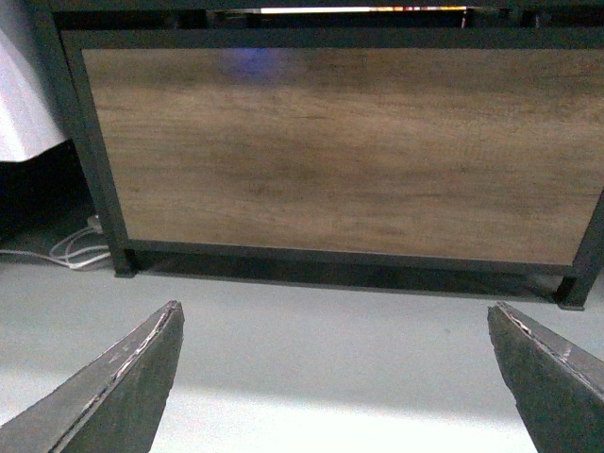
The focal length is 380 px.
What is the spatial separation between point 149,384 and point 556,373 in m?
0.086

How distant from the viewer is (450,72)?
59.6 centimetres

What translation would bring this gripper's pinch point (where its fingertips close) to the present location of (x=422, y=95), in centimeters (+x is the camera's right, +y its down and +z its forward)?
(19.1, -24.6, 51.7)

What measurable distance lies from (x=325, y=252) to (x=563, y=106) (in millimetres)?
489

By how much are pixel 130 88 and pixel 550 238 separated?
0.833 m

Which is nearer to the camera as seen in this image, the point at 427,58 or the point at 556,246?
the point at 427,58

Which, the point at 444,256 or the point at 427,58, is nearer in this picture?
the point at 427,58

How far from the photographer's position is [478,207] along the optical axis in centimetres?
70.6

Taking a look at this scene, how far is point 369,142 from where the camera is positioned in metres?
0.666

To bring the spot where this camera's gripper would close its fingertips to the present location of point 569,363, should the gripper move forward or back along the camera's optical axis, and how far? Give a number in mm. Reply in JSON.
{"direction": "back", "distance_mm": 27}

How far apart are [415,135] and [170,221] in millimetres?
523

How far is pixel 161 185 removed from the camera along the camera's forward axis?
2.489ft

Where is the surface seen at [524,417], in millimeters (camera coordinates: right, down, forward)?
(52, 43, 87)

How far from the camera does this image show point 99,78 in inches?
26.06

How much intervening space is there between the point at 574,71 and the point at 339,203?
42.9cm

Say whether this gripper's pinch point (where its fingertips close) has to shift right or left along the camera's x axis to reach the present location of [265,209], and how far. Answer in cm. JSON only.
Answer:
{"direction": "left", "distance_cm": 8.1}

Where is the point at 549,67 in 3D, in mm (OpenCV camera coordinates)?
(385, -254, 578)

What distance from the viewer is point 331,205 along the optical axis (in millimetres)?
738

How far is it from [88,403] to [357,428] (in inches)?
24.58

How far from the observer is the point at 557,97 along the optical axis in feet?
1.962

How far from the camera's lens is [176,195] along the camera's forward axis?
767 millimetres

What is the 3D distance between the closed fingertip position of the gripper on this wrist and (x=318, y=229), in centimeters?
67.0

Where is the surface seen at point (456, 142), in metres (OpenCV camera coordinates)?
(0.268, -0.153, 0.650)

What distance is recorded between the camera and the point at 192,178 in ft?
2.432
